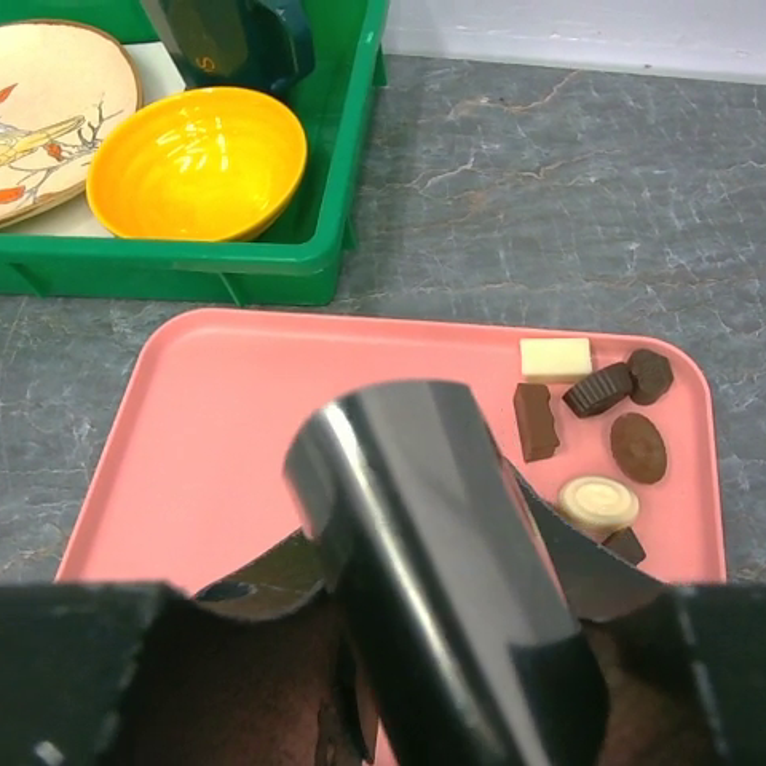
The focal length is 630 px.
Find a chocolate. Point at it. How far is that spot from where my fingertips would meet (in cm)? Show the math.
Where the fingertips would meet: at (440, 471), depth ≈ 14.9 cm
Chocolate: at (605, 386), depth ≈ 31.1 cm
Forward = object depth - fingertip depth = 31.1 - 14.9 = 16.2 cm
Right of the fingertips ≈ 8.0 cm
Down from the fingertips ≈ -1.9 cm
Straight-line distance = √(forward² + right² + down²) = √(16.2² + 8.0² + (-1.9)²) = 18.2 cm
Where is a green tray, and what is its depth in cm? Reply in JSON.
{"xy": [289, 267], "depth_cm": 31.0}
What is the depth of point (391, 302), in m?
0.368
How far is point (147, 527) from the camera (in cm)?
30.8
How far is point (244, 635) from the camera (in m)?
0.043
